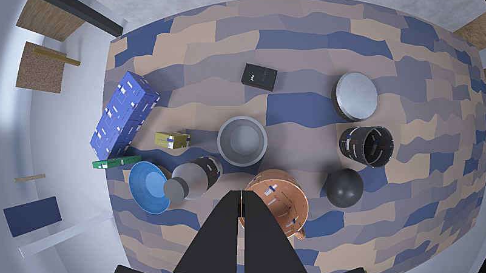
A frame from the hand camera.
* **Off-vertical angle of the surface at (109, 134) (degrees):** 90°
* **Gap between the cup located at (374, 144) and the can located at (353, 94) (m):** 0.009 metres
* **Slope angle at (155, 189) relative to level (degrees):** 0°
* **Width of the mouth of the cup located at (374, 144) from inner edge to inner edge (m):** 0.053 metres
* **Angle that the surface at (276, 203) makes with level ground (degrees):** 0°
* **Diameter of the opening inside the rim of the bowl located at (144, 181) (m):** 0.111 metres
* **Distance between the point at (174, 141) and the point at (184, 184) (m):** 0.087 metres
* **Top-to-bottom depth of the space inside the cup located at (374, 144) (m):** 0.082 metres
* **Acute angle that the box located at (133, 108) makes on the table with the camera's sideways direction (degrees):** 48°
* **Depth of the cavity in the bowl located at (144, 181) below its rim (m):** 0.029 metres
